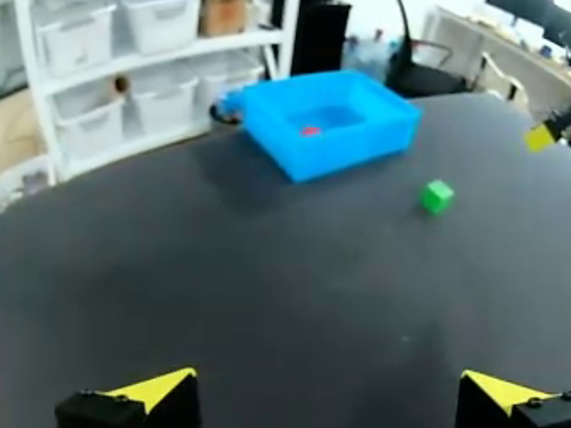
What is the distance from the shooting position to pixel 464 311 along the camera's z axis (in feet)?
1.115

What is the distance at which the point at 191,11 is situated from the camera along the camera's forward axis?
1.209m

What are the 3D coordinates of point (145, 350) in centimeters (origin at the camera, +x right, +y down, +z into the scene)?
(-12.7, 11.7, 28.5)

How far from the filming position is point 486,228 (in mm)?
442

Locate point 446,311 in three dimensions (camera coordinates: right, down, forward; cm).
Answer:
(16.8, 10.2, 34.0)

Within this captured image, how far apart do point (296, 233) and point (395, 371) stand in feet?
0.605

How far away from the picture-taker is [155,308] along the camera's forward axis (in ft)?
1.041

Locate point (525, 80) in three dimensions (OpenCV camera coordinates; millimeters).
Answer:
(2000, -1205, 2414)

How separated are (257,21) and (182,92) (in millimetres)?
503

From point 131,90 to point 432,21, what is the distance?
93.28 inches

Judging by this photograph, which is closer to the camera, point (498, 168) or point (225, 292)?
point (225, 292)

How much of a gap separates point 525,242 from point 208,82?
146.0 centimetres

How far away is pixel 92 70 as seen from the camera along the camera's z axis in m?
1.166

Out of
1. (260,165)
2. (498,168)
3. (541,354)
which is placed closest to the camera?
(541,354)

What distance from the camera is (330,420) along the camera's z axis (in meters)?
0.255

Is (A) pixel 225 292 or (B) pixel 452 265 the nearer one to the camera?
(A) pixel 225 292

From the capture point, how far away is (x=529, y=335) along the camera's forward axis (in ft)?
1.041

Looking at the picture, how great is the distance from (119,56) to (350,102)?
1063 mm

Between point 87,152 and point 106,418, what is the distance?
1640 mm

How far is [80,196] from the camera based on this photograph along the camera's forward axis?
0.417 metres

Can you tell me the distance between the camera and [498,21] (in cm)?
250.3

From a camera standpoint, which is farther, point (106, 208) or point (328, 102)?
point (328, 102)

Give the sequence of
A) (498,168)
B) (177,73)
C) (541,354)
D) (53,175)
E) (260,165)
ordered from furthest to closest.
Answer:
(177,73)
(53,175)
(498,168)
(260,165)
(541,354)
